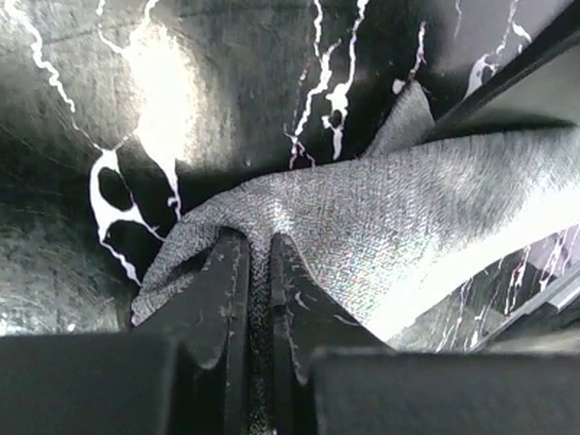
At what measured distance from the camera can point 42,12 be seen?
0.105 metres

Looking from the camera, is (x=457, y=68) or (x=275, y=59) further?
(x=457, y=68)

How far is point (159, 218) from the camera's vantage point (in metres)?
0.149

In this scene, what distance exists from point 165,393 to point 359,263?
0.407 feet

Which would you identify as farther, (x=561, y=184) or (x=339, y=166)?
(x=561, y=184)

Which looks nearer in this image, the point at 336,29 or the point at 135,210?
the point at 135,210

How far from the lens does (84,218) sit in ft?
0.436

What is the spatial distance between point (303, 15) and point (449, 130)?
79 mm

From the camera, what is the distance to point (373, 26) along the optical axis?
0.576 ft

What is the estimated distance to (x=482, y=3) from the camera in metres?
0.214

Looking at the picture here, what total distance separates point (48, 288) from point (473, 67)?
0.183 metres

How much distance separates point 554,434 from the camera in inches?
1.27

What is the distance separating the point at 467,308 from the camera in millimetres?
349

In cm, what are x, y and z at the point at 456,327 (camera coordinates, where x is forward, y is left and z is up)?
(34.8, -10.0, -6.6)

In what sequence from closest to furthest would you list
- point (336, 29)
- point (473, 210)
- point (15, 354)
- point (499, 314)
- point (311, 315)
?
point (15, 354), point (311, 315), point (336, 29), point (473, 210), point (499, 314)

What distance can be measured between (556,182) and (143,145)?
15.6 cm

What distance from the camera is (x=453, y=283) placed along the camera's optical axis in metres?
0.197

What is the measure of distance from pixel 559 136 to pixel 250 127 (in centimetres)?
12.9

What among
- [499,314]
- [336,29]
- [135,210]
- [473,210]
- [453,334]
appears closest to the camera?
[135,210]

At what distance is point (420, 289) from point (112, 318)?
0.093 meters

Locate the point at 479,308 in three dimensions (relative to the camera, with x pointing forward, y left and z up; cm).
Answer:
(36.4, -11.9, -5.7)

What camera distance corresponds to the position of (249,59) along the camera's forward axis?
5.77 inches

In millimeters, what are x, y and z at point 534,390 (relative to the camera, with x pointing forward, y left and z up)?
(34, -14, -10)
